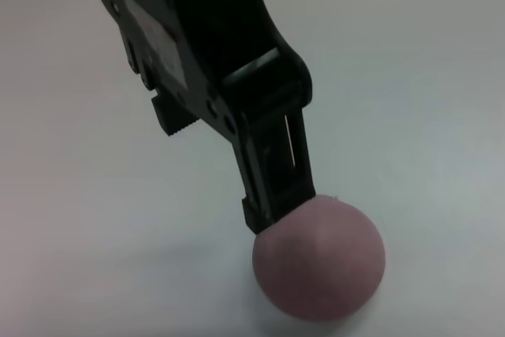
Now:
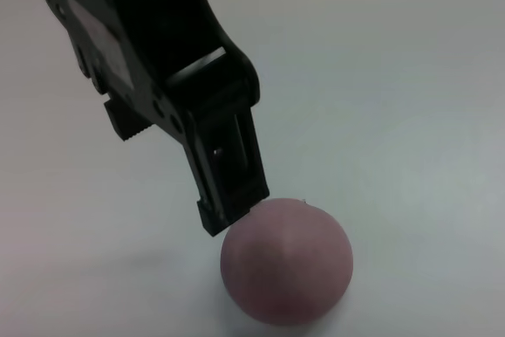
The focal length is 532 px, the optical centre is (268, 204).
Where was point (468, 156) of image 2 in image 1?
out of view
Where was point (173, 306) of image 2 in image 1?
[204, 297]
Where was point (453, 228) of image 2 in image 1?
[488, 228]
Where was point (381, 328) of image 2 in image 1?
[412, 327]
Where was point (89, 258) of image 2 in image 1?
[123, 248]
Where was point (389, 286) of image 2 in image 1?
[421, 285]
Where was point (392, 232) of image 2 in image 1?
[425, 231]
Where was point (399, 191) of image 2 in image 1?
[433, 189]
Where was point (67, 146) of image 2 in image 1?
[104, 136]
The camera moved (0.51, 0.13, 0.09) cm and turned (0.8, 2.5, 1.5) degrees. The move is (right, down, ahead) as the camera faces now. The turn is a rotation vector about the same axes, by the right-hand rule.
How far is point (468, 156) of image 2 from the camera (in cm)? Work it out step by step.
In image 1: out of view, so can't triangulate
Depth by eye ~ 30.5 cm
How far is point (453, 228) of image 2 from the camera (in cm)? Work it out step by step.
In image 1: (488, 228)
Lens distortion: small
Corrected for the turn = (488, 228) rotated by (-0.8, -2.5, -1.5) degrees = (462, 230)
Parallax in x = 462 - 453 = 9 px, too small to triangulate
Depth by eye ~ 29.7 cm
